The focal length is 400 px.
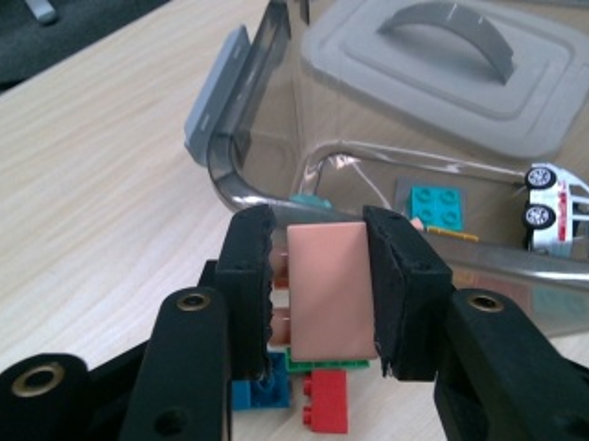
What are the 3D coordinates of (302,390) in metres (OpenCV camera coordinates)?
(0.005, 0.105, 0.247)

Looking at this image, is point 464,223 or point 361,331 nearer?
point 361,331

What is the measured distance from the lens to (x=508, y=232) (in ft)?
0.947

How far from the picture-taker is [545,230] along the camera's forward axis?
0.243 m

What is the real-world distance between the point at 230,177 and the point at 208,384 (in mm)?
120

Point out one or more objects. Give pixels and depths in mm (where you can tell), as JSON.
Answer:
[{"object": "grey latch", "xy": [218, 98]}, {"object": "teal brick", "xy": [435, 204], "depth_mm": 276}, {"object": "toy car", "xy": [564, 210], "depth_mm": 244}, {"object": "salmon brick", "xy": [334, 291], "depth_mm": 99}]

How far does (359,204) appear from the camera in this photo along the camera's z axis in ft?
0.997

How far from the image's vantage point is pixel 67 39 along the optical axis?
1378mm

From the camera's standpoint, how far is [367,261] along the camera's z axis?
0.101 metres

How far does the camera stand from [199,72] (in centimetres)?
37.8

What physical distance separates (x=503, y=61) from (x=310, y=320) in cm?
33.2

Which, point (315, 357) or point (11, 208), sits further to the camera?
point (11, 208)

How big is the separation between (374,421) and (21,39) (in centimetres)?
172.0

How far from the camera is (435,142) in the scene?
328 mm

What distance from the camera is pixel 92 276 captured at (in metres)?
0.285

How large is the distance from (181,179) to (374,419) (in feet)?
0.731

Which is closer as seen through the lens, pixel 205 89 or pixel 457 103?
pixel 205 89

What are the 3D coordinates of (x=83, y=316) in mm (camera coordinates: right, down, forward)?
(-146, 67, 272)
